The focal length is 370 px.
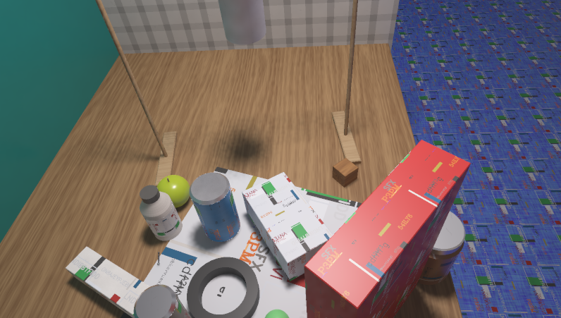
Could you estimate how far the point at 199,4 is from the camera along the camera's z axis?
1014 millimetres

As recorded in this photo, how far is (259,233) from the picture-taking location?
673 millimetres

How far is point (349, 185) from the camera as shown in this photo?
28.94 inches

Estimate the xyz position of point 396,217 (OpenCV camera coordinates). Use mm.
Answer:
(105, 53, 339)

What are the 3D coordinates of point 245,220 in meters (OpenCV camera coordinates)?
(-0.065, 0.114, 0.695)

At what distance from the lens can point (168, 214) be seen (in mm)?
637

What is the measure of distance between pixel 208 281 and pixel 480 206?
1445mm

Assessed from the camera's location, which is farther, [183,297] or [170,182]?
[170,182]

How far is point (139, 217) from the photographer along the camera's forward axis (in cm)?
71.9

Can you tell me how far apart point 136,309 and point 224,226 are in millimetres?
205

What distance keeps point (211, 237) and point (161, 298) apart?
0.655 ft

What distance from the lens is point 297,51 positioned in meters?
1.08

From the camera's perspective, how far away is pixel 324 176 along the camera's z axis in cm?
75.4

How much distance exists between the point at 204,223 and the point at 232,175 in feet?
0.54

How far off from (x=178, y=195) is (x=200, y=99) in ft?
1.14

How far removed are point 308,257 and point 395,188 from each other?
0.27 meters

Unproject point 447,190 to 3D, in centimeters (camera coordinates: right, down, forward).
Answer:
(15.8, 3.0, 35.4)

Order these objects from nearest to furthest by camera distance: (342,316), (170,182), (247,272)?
(342,316)
(247,272)
(170,182)

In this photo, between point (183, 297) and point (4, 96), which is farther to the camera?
point (4, 96)

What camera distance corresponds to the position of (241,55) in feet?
3.56

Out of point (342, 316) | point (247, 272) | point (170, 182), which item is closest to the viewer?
point (342, 316)

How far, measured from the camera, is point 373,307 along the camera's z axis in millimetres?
345
